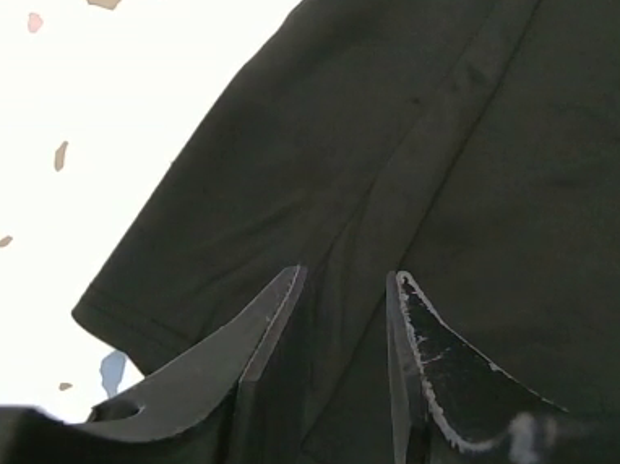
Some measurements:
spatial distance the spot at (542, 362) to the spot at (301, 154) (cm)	12.5
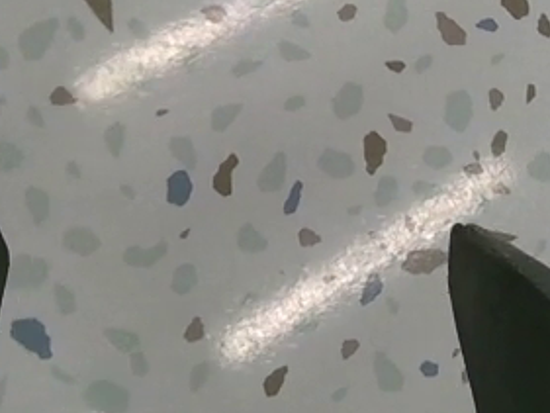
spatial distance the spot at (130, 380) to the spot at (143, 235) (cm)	6.3
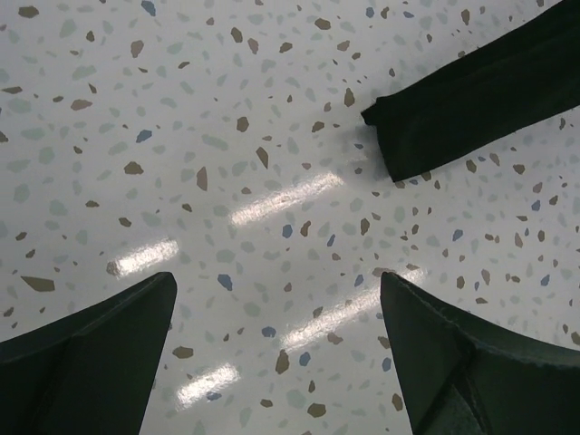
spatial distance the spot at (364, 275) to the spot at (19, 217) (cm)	37.5
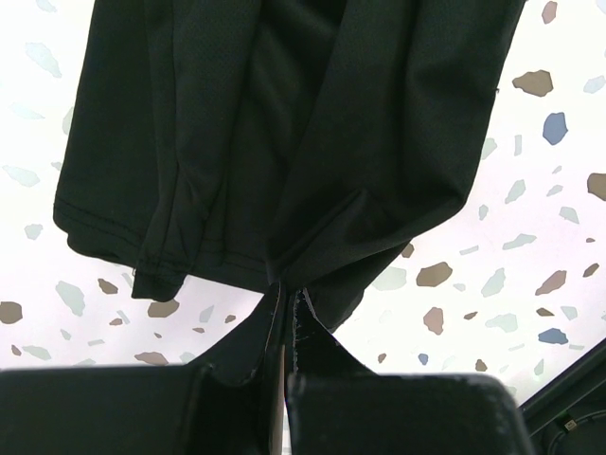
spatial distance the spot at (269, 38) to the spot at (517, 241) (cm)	16.8
